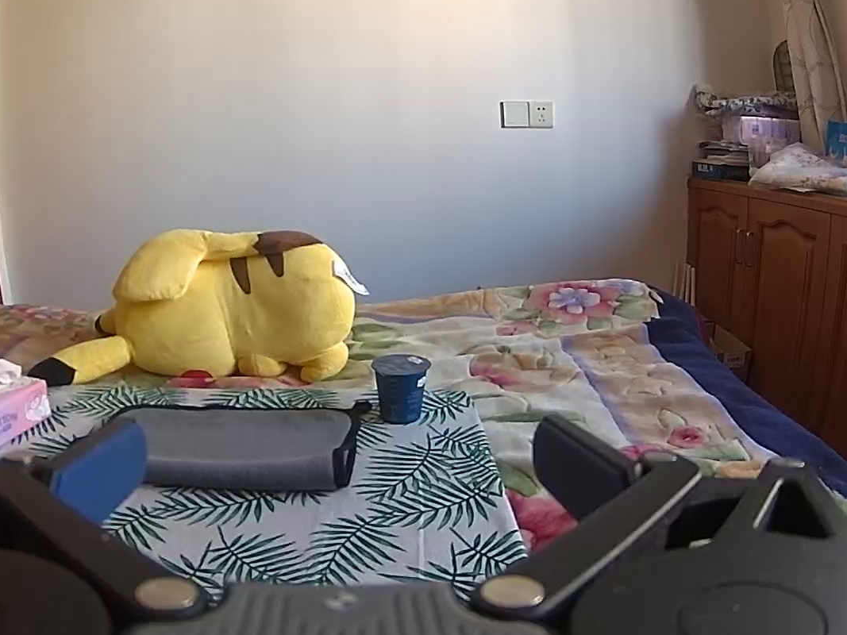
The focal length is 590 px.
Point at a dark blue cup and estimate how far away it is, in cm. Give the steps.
Position in the image: (399, 373)
Opposite edges: (390, 422), (403, 354)
Apparent size = √((403 − 390)² + (422 − 354)²) = 69 px
True size ≈ 8.2 cm
Depth = focal length × true size / apparent size = 590 × 8.2 / 69 = 70.1 cm
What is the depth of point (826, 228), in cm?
101.5
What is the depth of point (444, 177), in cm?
183.7
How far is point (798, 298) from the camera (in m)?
1.143
